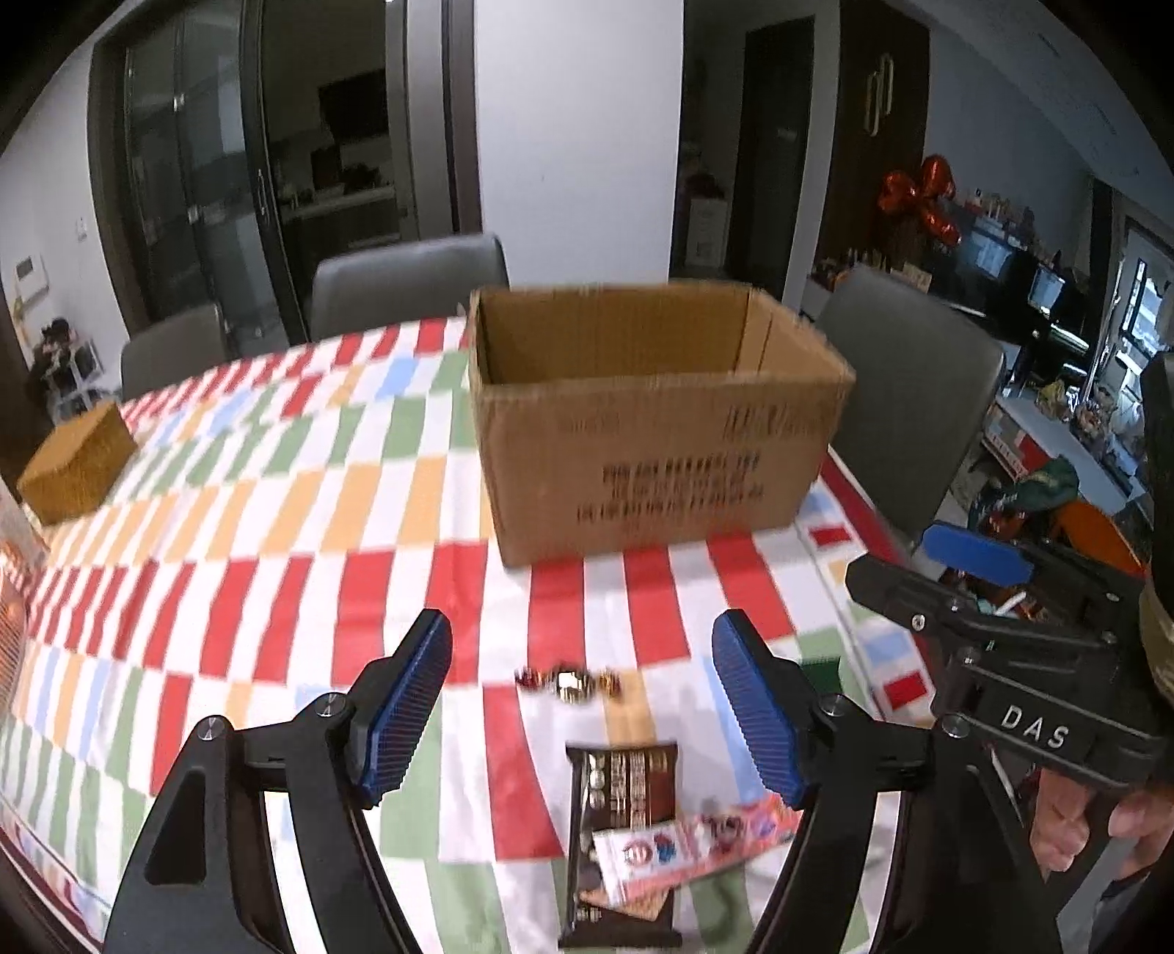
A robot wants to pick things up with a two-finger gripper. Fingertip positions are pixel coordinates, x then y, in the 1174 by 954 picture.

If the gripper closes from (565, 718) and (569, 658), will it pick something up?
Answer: Yes

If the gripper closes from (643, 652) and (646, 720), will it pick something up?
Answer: No

